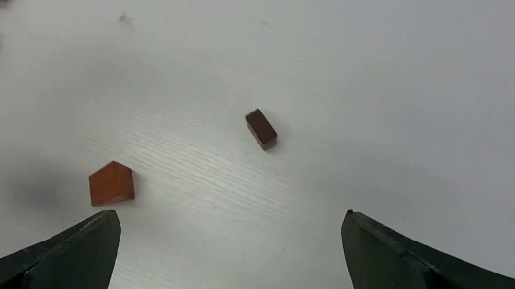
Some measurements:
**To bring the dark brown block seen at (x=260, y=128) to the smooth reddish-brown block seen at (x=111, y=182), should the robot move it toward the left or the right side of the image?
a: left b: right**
a

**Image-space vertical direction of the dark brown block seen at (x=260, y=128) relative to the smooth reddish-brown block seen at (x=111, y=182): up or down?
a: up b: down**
a

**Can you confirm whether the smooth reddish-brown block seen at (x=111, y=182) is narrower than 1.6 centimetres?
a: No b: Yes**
a

